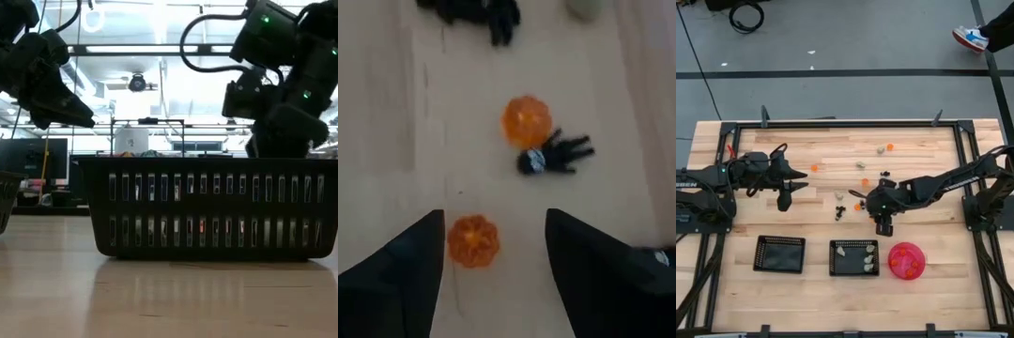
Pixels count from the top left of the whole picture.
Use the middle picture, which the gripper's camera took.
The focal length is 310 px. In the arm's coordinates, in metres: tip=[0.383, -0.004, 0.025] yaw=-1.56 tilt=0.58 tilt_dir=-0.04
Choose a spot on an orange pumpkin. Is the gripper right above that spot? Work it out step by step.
Orange pumpkin: pixel (472, 240)
Going straight down, the gripper lands at: (487, 225)
Gap right in the picture ≈ -0.007 m
Gap up in the picture ≈ -0.007 m
Picture right, in the arm's axes = (cos(yaw), sin(yaw)) = (cos(-1.56), sin(-1.56)) = (0.011, -1.000)
Picture up, in the arm's axes = (-sin(yaw), cos(yaw)) = (1.000, 0.011)
Move = gap right × picture right + gap up × picture up = -0.007 × (0.011, -1.000) + (-0.007) × (1.000, 0.011) = (-0.007, 0.007) m
Target = tip + move = (0.383, -0.004) + (-0.007, 0.007) = (0.376, 0.003) m
Length of the move = √((-0.007)² + 0.007²) = 0.010 m
Lined up (within 0.02 m)? 0.010 < 0.02, so yes
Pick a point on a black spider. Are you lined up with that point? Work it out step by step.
Black spider: pixel (556, 155)
Going straight down, the gripper lands at: (487, 225)
Gap right in the picture ≈ 0.030 m
Gap up in the picture ≈ 0.031 m
Picture right, in the arm's axes = (cos(yaw), sin(yaw)) = (cos(-1.56), sin(-1.56)) = (0.011, -1.000)
Picture up, in the arm's axes = (-sin(yaw), cos(yaw)) = (1.000, 0.011)
Move = gap right × picture right + gap up × picture up = 0.030 × (0.011, -1.000) + 0.031 × (1.000, 0.011) = (0.031, -0.030) m
Target = tip + move = (0.383, -0.004) + (0.031, -0.030) = (0.414, -0.034) m
Length of the move = √(0.031² + (-0.030)²) = 0.043 m
Lined up (within 0.02 m)? 0.043 ≥ 0.02, so no
